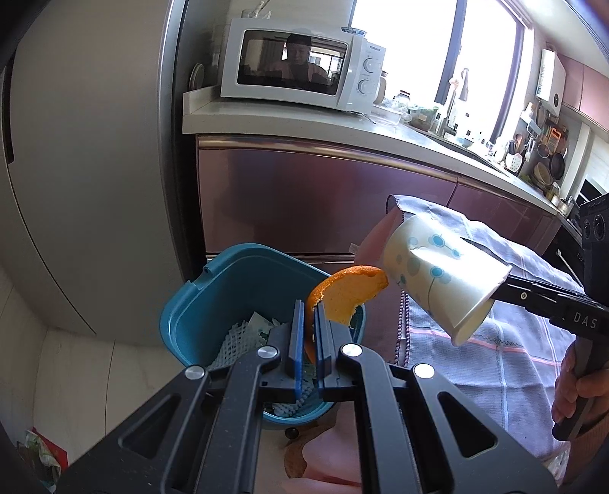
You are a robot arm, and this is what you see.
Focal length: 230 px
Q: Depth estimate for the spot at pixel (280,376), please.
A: 0.071 metres
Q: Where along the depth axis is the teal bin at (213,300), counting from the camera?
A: 0.278 metres
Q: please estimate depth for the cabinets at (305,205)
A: 0.560 metres
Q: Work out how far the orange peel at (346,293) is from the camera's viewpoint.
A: 0.138 metres
